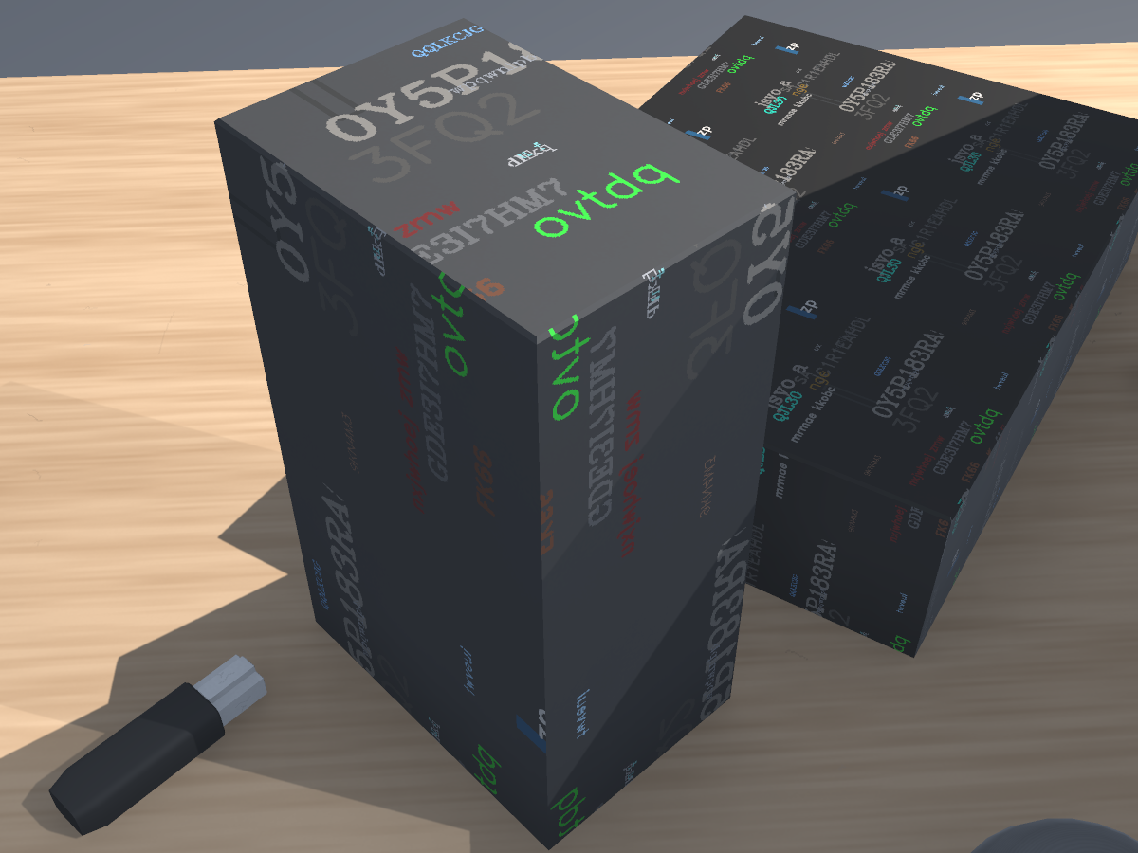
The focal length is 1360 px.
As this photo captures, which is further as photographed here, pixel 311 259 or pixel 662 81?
pixel 662 81

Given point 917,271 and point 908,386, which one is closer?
point 908,386

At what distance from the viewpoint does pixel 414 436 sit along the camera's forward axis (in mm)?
274

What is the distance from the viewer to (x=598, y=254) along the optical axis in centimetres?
23.9

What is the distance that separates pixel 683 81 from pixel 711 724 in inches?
9.73

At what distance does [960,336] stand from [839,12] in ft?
6.64

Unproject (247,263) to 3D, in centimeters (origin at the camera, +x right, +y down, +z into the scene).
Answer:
(-7.0, -3.5, 29.6)

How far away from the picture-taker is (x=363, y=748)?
353 mm

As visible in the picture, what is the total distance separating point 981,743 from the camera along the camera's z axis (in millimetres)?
353

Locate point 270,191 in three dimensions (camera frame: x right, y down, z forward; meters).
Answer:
(-0.059, -0.047, 0.270)

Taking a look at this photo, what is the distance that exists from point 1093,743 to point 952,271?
5.62 inches

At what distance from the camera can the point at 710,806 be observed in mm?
340

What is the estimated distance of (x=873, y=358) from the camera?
0.38m

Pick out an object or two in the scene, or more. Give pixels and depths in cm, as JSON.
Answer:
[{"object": "box", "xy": [515, 399], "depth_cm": 23.6}]

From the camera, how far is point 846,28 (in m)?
2.23

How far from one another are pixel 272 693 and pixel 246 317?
6.55 inches

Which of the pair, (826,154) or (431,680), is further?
(826,154)

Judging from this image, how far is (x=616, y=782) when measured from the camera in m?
0.34
